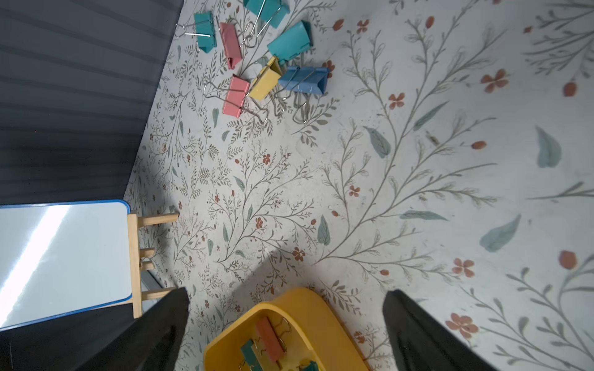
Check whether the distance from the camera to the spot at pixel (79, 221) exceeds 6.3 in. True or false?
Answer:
True.
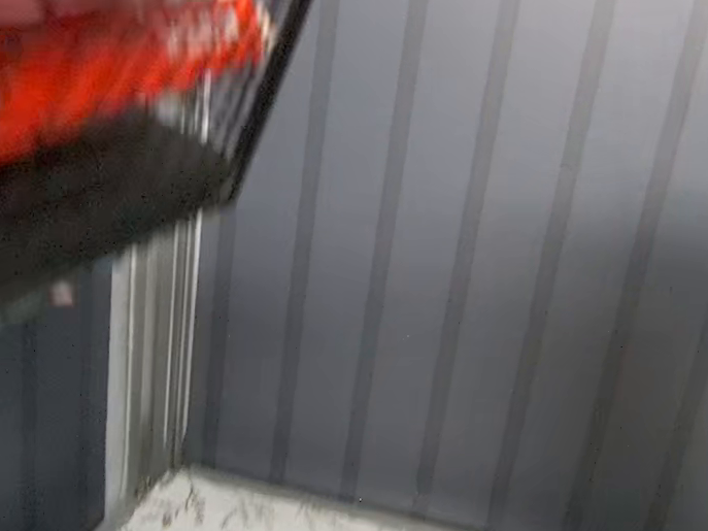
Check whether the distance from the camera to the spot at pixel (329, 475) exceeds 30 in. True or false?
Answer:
False.
